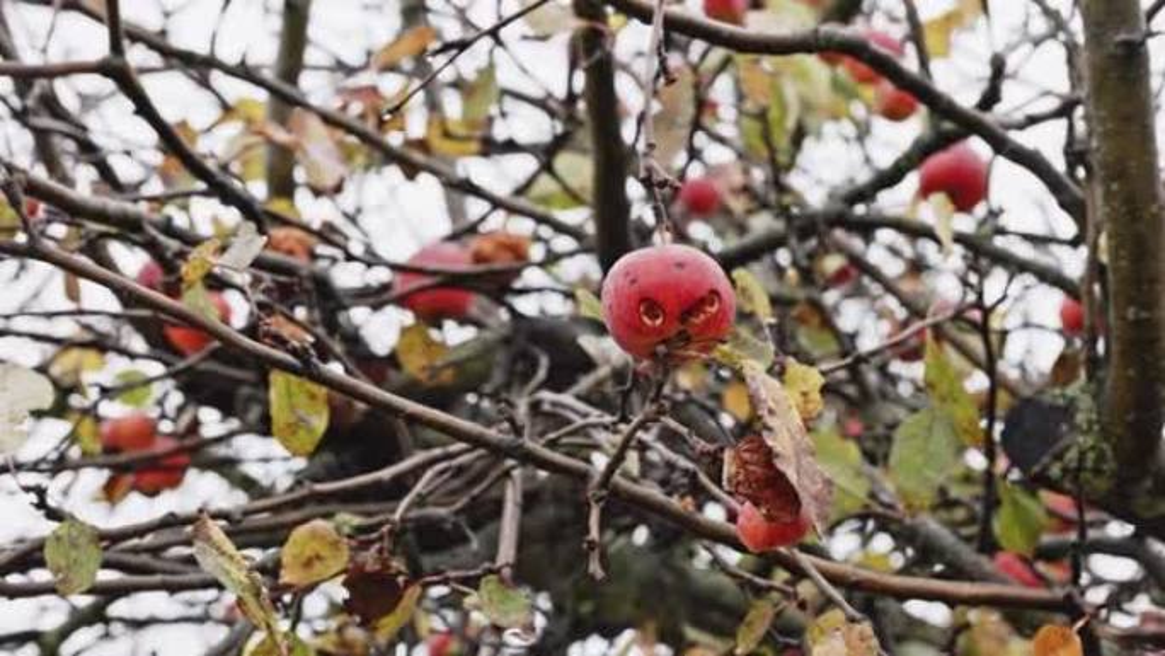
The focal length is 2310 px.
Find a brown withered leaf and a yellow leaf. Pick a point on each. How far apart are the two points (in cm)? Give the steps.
Brown withered leaf: pixel (789, 443), depth ≈ 106.0 cm
Yellow leaf: pixel (297, 411), depth ≈ 131.3 cm
Difference in the image plane ≈ 25.7 cm
Depth difference = 131.3 - 106.0 = 25.3 cm
Total distance = √(difference in the image plane² + depth difference²) = √(25.7² + 25.3²) = 36.1 cm
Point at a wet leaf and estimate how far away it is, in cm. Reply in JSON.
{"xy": [235, 576], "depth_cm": 112.6}
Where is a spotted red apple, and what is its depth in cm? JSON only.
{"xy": [668, 302], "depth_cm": 108.6}
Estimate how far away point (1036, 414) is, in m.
1.556
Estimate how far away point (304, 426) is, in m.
1.327
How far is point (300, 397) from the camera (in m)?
1.308
